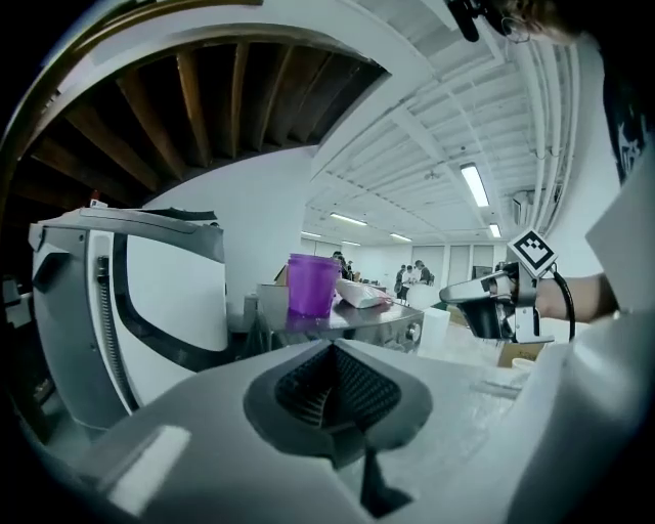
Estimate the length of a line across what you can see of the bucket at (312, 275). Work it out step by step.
Real size ≈ 13.1 cm
Opposite edges: (289, 283), (334, 288)
Size in pixels = √((334 − 289)² + (288 − 283)²) = 45 px
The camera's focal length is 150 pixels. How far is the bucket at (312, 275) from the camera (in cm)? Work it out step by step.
Depth = focal length × real size / size in pixels = 150 × 13.1 / 45 = 43.7 cm
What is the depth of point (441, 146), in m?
1.38
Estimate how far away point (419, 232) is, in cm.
466.9
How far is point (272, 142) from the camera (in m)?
1.40
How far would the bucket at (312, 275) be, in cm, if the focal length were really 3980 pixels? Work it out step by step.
Depth = focal length × real size / size in pixels = 3980 × 13.1 / 45 = 1158.6 cm
